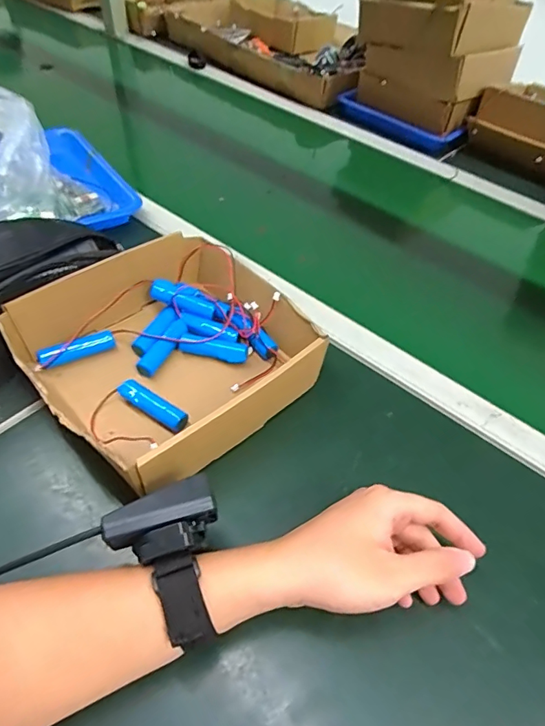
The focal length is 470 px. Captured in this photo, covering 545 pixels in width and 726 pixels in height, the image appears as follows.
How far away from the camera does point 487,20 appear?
746mm

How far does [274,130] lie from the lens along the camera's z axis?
1025 mm

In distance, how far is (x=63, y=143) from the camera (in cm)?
72.4

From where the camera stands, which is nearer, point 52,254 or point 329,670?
point 329,670

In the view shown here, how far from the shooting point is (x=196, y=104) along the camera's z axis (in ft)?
3.66

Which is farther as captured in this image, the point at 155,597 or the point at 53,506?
the point at 53,506

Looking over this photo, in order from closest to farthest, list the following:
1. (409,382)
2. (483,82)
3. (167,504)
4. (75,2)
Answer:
(167,504) → (409,382) → (483,82) → (75,2)

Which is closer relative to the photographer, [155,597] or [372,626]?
[155,597]

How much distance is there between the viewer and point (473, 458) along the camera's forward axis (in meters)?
0.42

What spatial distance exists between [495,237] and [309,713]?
891 millimetres

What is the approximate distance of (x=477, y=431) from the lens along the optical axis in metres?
0.43

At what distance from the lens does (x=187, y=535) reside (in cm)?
28.7

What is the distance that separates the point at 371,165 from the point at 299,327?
2.184 ft

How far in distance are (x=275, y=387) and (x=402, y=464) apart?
0.435ft

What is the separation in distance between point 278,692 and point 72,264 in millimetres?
397

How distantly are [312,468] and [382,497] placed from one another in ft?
0.32

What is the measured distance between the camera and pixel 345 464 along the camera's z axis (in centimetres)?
41.1

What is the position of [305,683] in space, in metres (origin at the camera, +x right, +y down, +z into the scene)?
(0.022, 0.205, 0.299)

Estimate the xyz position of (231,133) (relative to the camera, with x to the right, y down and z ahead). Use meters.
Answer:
(-0.090, -0.519, 1.089)

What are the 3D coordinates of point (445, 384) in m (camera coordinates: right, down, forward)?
(0.177, 0.023, 0.475)

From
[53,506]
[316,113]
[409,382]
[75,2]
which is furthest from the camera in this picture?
[75,2]

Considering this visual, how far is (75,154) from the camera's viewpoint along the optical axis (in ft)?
2.42

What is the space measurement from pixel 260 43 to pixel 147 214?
0.76 meters
